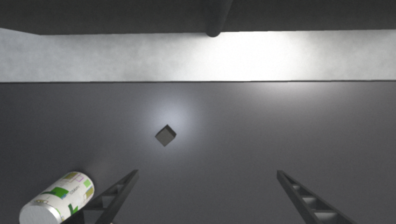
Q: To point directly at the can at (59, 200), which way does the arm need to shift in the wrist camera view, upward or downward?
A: I'd say down.
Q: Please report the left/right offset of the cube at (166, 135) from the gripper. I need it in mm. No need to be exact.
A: Best guess: 75 mm to the left.
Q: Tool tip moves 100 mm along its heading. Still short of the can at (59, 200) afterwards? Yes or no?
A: yes
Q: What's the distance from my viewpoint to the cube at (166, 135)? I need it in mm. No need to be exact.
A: I'd say 396 mm.
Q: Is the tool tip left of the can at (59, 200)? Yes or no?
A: no
